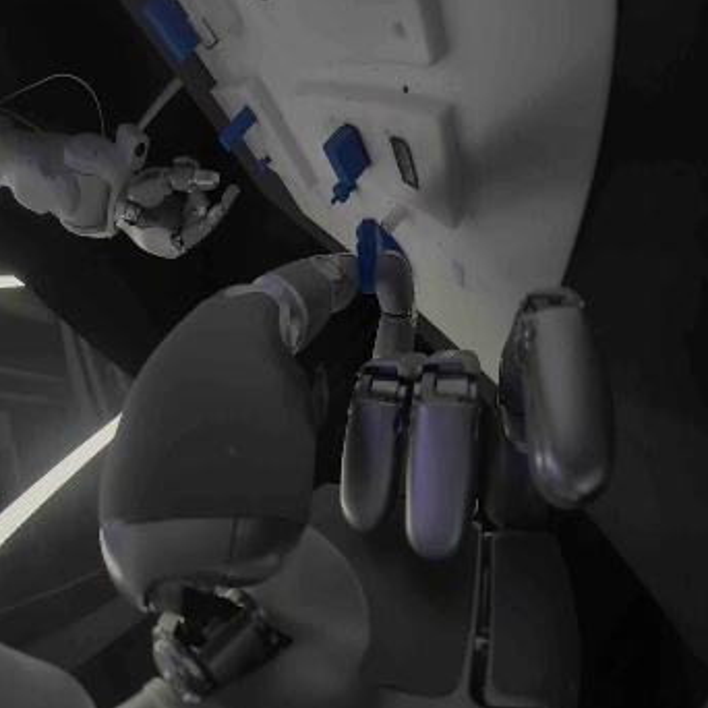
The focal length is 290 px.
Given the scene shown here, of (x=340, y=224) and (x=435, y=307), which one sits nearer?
(x=435, y=307)

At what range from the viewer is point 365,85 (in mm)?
107

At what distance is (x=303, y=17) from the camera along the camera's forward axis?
0.276ft

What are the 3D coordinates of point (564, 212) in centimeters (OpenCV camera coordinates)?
(7.2, -3.7, 7.6)

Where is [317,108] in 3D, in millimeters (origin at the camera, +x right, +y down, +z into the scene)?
(-20, -113, 136)

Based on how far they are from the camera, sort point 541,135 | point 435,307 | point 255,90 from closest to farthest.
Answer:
point 541,135, point 255,90, point 435,307

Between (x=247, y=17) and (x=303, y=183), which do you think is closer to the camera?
(x=247, y=17)

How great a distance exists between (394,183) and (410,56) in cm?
7.1

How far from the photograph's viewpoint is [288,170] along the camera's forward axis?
0.854 ft

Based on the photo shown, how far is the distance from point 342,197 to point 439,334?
173 millimetres

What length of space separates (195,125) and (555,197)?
134.1 cm

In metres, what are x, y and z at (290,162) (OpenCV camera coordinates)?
(-0.058, -0.144, 0.234)

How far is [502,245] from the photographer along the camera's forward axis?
117mm

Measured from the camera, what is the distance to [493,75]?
61 mm

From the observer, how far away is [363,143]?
0.433ft

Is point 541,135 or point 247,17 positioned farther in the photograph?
point 247,17

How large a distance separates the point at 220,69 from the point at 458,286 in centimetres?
29.6

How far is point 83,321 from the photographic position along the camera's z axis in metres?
0.920

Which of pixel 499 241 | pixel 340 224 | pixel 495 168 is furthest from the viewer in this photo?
pixel 340 224

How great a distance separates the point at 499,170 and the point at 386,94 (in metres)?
0.054

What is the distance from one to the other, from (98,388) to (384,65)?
2611 millimetres

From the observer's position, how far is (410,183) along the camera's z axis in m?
0.126

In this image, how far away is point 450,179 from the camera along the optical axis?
104 millimetres
